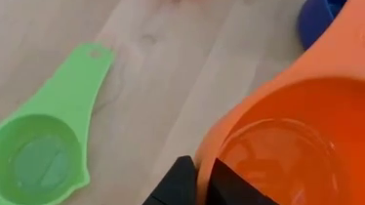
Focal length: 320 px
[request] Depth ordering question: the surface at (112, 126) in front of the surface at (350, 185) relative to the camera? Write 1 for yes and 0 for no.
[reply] 0
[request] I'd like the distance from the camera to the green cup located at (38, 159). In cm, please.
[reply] I'd say 22.5 centimetres.
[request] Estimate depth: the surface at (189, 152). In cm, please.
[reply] I'd estimate 25.7 centimetres.
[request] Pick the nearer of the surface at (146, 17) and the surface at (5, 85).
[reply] The surface at (5, 85), I think.
